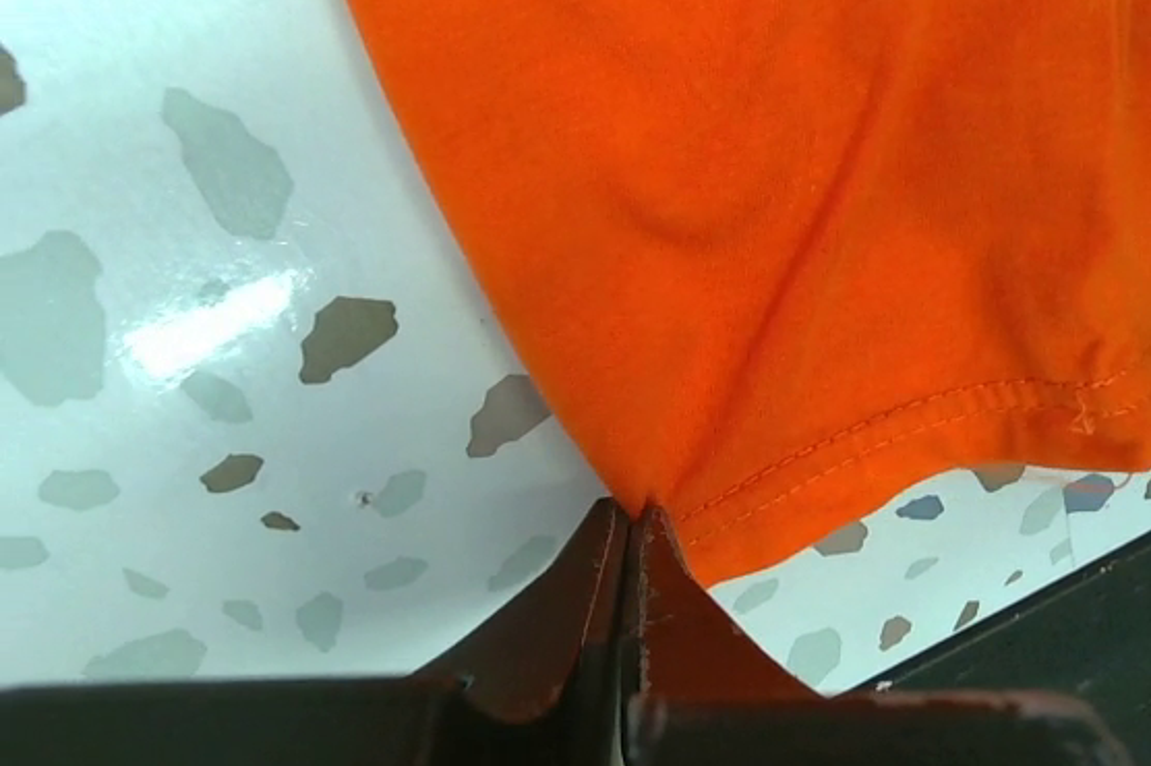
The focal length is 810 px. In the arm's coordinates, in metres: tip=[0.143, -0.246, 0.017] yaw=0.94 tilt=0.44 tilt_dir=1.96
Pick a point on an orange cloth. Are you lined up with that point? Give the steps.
Orange cloth: pixel (849, 189)
Where the gripper would land: (621, 489)
Gap right in the image ≈ 0.041 m
Gap up in the image ≈ 0.056 m
Image right, in the arm's axes = (cos(yaw), sin(yaw)) = (cos(0.94), sin(0.94)) = (0.590, 0.808)
Image up, in the arm's axes = (-sin(yaw), cos(yaw)) = (-0.808, 0.590)
Move = gap right × image right + gap up × image up = 0.041 × (0.590, 0.808) + 0.056 × (-0.808, 0.590) = (-0.021, 0.066) m
Target = tip + move = (0.143, -0.246) + (-0.021, 0.066) = (0.122, -0.180) m
Length of the move = √((-0.021)² + 0.066²) = 0.069 m
Lined up (within 0.02 m)? 0.069 ≥ 0.02, so no
